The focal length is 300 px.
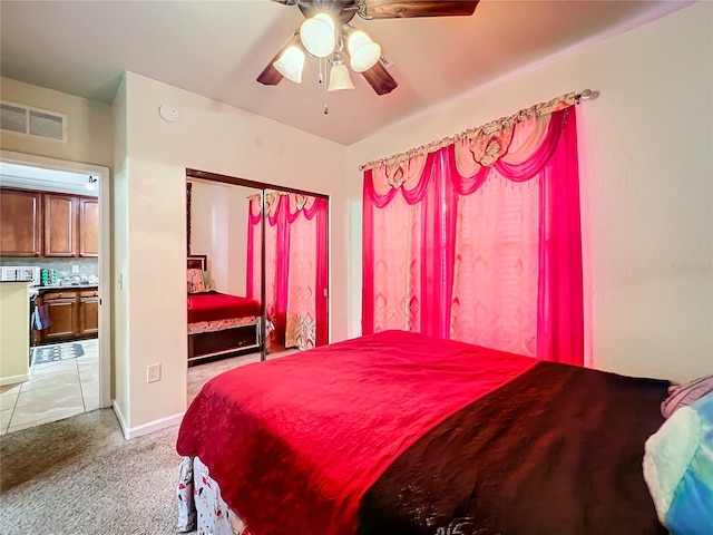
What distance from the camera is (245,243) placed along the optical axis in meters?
2.94

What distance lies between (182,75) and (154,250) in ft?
4.23

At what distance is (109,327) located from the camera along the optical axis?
2566mm

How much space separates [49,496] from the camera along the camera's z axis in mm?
1566

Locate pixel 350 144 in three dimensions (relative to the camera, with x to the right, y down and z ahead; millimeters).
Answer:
(-73, -1460, 3502)

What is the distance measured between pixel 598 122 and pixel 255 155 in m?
2.61

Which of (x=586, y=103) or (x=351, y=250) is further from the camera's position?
(x=351, y=250)

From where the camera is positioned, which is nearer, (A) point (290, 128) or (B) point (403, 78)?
(B) point (403, 78)

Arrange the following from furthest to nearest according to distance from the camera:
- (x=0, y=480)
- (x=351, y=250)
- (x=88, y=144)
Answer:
(x=351, y=250) > (x=88, y=144) > (x=0, y=480)

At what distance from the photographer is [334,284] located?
3.47 m

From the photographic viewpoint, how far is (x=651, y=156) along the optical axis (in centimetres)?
164

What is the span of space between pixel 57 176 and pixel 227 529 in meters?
5.25

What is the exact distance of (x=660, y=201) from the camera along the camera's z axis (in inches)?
63.7

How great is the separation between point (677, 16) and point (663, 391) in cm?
193

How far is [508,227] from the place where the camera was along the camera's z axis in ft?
6.98

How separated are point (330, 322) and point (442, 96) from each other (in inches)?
97.7

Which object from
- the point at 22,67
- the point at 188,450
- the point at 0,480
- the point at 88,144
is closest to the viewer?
the point at 188,450

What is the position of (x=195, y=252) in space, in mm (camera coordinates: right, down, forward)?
(-1368, -128, 2508)

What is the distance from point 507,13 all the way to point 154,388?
10.9 ft

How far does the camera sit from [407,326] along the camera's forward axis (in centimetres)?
276

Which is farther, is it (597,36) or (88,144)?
(88,144)

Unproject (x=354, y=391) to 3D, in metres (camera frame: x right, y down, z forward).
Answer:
(-0.01, 0.50, 1.19)

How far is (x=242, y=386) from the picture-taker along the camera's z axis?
1.24m
